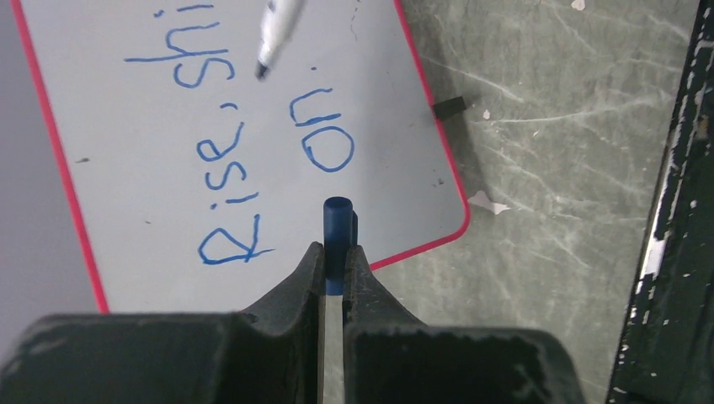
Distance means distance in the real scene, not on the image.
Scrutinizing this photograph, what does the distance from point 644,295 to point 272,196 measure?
304 millimetres

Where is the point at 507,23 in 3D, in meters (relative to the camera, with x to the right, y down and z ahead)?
(0.131, -0.156, 0.313)

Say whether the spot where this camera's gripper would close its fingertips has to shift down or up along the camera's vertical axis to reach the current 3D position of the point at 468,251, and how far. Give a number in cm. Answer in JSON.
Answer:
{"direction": "down", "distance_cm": 3.0}

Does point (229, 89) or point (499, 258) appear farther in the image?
point (499, 258)

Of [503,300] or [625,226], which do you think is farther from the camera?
[503,300]

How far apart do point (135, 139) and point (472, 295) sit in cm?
33.0

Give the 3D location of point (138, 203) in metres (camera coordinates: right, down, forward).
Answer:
(-0.156, -0.001, 0.259)

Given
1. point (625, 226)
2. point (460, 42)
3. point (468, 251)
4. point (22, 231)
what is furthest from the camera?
point (22, 231)

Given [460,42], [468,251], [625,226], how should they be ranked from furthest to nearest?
1. [468,251]
2. [460,42]
3. [625,226]

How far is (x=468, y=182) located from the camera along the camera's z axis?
353mm

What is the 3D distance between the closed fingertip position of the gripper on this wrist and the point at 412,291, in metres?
0.28

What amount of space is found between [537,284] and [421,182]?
14.4 centimetres

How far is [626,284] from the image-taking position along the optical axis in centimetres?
29.1

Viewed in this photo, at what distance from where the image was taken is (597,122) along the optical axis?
287 millimetres

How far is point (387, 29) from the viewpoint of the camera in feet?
1.09

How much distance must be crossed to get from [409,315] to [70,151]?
280 millimetres

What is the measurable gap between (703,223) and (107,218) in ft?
1.39

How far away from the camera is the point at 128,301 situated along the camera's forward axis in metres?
0.25

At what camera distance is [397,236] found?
1.012 ft

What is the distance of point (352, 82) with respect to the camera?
31.6 centimetres

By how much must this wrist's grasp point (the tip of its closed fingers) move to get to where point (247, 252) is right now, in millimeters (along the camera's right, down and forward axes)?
(-76, 19, 125)

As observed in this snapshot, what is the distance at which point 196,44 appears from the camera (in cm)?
28.4

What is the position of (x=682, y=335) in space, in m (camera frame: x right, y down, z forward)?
(0.249, 0.100, 0.274)

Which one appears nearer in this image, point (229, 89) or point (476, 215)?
point (229, 89)

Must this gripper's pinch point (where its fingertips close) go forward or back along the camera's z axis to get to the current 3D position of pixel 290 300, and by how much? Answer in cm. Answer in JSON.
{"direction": "back", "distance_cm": 6.4}

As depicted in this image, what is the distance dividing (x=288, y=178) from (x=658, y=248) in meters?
0.29

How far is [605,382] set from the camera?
31.1 cm
